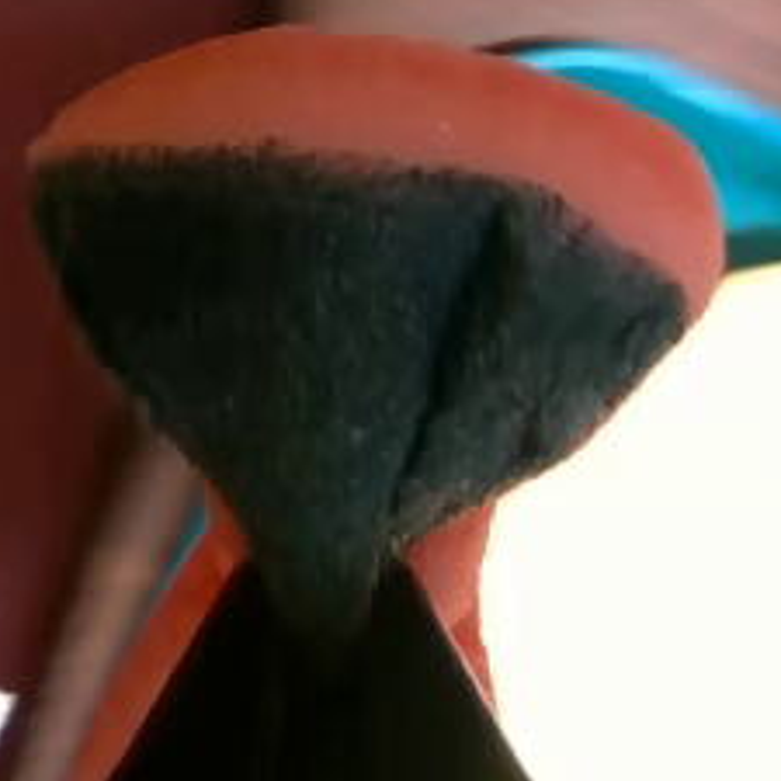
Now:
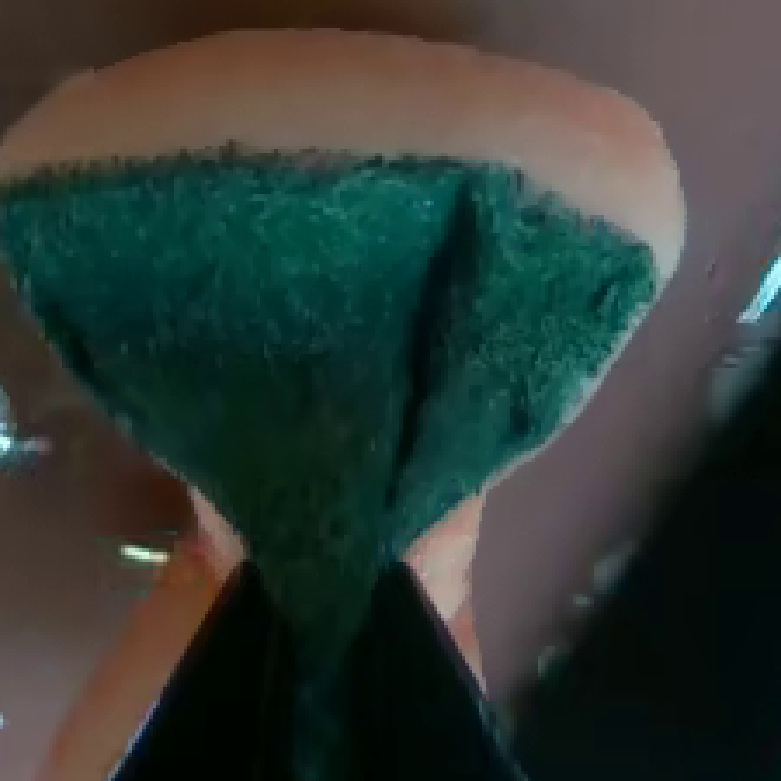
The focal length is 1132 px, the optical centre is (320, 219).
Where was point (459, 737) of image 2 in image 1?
on the gripper
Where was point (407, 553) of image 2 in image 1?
on the gripper
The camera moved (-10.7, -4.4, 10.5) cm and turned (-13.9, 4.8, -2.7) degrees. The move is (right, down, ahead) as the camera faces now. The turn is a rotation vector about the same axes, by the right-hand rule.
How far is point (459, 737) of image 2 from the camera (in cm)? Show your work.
Match in image 1: it moves with the camera, so can't triangulate
Depth by eye ≈ 6.4 cm
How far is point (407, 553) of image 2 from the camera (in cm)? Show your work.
Match in image 1: it moves with the camera, so can't triangulate
Depth by eye ≈ 8.9 cm
